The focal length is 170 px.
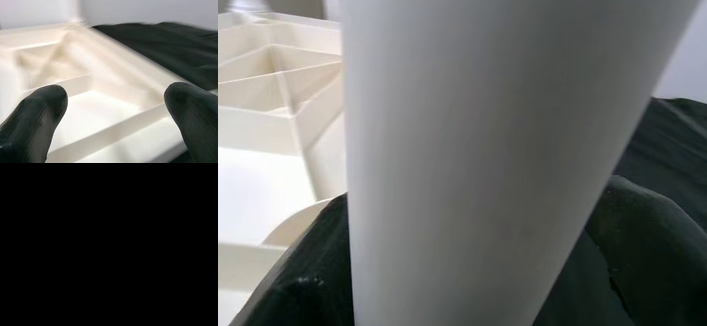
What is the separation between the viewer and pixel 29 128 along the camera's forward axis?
0.060 m

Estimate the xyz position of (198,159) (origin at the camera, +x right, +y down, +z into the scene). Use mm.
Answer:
(39, 34, 75)

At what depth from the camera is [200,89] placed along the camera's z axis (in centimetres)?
8.4

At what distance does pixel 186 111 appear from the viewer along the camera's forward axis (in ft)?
0.272

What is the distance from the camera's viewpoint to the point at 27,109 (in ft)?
0.217

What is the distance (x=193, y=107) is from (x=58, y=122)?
0.067m

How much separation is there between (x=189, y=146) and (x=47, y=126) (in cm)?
6.6

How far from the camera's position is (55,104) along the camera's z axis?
8.3 cm

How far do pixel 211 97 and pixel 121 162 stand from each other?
5.39 inches

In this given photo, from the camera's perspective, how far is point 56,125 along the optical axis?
8.9cm

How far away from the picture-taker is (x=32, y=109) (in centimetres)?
6.7

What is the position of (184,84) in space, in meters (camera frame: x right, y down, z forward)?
(0.041, 0.002, 0.093)

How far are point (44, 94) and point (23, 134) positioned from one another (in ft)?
0.088

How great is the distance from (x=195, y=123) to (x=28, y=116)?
2.74 inches

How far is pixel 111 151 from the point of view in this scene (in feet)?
0.623

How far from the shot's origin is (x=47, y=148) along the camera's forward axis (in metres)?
0.075

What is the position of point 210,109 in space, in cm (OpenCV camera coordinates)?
(4.0, 1.1, 6.9)
